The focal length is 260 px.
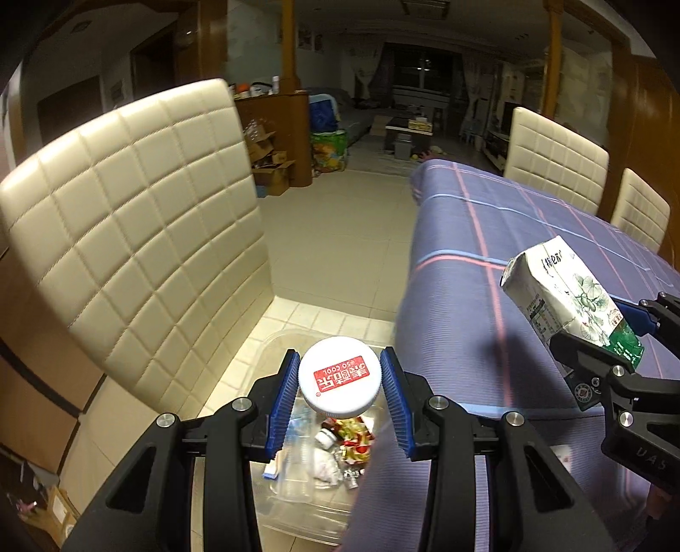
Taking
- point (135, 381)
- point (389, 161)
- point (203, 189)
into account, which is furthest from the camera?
point (389, 161)

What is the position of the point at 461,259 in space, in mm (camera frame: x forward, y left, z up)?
(252, -127, 30)

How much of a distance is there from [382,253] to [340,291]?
395mm

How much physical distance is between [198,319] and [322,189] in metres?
1.984

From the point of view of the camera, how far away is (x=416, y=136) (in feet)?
8.883

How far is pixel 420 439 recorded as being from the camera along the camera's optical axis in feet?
0.207

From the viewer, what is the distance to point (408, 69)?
4030mm

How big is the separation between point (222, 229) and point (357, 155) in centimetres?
298.0

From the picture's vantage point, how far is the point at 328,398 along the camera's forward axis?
4.19 inches

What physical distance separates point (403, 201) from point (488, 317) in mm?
2006

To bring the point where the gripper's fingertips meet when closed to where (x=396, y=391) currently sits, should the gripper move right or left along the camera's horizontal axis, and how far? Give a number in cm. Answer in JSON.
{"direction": "right", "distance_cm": 2.0}

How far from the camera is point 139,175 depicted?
0.735ft

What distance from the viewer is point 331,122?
2223mm

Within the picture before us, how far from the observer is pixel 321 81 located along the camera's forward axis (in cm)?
352.9

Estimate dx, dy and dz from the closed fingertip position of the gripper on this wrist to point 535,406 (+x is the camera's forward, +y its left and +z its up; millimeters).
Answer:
(4, -141, -51)

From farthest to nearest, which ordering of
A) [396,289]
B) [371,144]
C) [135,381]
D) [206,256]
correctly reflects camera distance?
1. [371,144]
2. [396,289]
3. [206,256]
4. [135,381]

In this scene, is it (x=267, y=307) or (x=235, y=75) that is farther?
(x=235, y=75)

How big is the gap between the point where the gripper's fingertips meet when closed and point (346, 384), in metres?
0.022

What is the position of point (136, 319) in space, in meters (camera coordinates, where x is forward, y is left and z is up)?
(0.253, 0.257, -0.039)

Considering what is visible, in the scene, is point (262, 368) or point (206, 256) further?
point (206, 256)

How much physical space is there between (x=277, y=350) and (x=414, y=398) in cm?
30.2

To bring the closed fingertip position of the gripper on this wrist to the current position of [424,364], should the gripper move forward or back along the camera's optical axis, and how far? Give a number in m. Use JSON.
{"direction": "forward", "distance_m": 0.049}

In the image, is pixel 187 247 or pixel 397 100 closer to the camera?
pixel 187 247

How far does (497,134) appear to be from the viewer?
10.048 feet

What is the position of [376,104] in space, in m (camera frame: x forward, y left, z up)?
(4.556, -0.770, 3.936)

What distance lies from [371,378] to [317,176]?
252.6 centimetres

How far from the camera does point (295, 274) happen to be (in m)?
1.378
